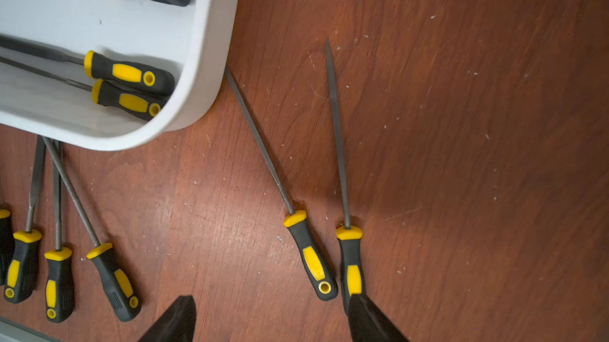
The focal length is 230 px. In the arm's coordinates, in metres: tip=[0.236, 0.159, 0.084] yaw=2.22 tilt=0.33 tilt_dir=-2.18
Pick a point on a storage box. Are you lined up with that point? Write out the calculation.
Storage box: pixel (59, 12)
Where the gripper would land: (287, 236)
Error right in the image: about -0.161 m
Error up in the image: about 0.146 m
Image right, in the arm's axes = (cos(yaw), sin(yaw)) = (cos(2.22), sin(2.22)) = (-0.605, 0.797)
Image up, in the arm's axes = (-sin(yaw), cos(yaw)) = (-0.797, -0.605)
Move = error right * image right + error up * image up = -0.161 * (-0.605, 0.797) + 0.146 * (-0.797, -0.605) = (-0.019, -0.217) m
Target = tip + move = (0.236, 0.159) + (-0.019, -0.217) = (0.217, -0.058) m
Distance to move = sqrt((-0.019)^2 + (-0.217)^2) = 0.218 m
Lined up (within 0.02 m)? 0.218 >= 0.02, so no
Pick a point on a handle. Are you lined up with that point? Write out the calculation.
Handle: pixel (22, 270)
Where the gripper would land: (287, 236)
Error right in the image: about -0.220 m
Error up in the image: about -0.037 m
Image right, in the arm's axes = (cos(yaw), sin(yaw)) = (cos(2.22), sin(2.22)) = (-0.605, 0.797)
Image up, in the arm's axes = (-sin(yaw), cos(yaw)) = (-0.797, -0.605)
Move = error right * image right + error up * image up = -0.220 * (-0.605, 0.797) + (-0.037) * (-0.797, -0.605) = (0.163, -0.153) m
Target = tip + move = (0.236, 0.159) + (0.163, -0.153) = (0.399, 0.006) m
Distance to move = sqrt(0.163^2 + (-0.153)^2) = 0.224 m
Lined up (within 0.02 m)? 0.224 >= 0.02, so no
